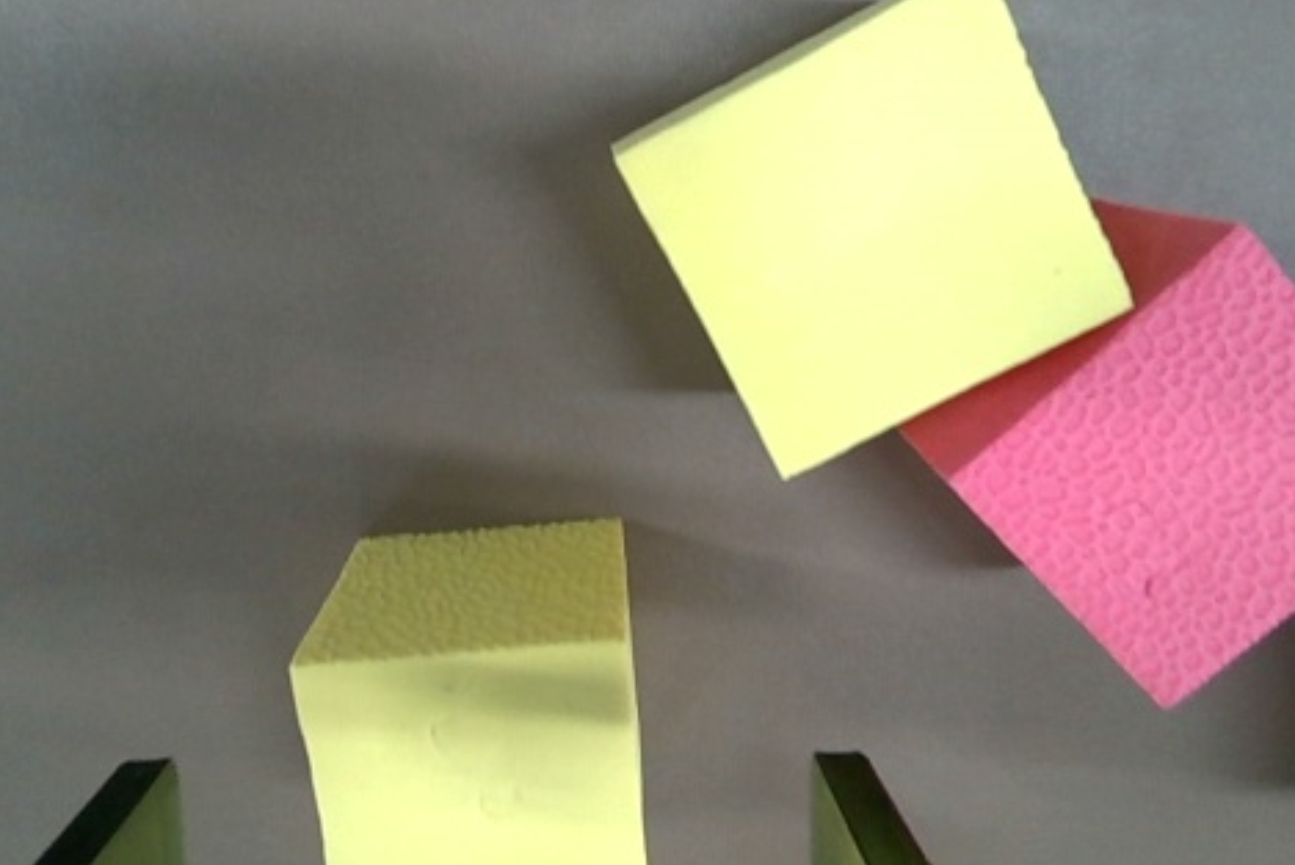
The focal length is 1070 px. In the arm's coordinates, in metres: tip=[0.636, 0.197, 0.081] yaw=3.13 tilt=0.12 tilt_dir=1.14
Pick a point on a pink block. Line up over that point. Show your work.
Pink block: at (1196, 462)
Where the gripper would land: (511, 692)
Offset right in the image ≈ 0.114 m
Offset up in the image ≈ 0.043 m
Image right, in the arm's axes = (cos(yaw), sin(yaw)) = (cos(3.13), sin(3.13)) = (-1.000, 0.012)
Image up, in the arm's axes = (-sin(yaw), cos(yaw)) = (-0.012, -1.000)
Move = offset right × image right + offset up × image up = 0.114 × (-1.000, 0.012) + 0.043 × (-0.012, -1.000) = (-0.115, -0.042) m
New position = tip + move = (0.636, 0.197) + (-0.115, -0.042) = (0.521, 0.155) m
Distance to move = √((-0.115)² + (-0.042)²) = 0.122 m
Lined up before the move (within 0.02 m)? 0.122 ≥ 0.02, so no
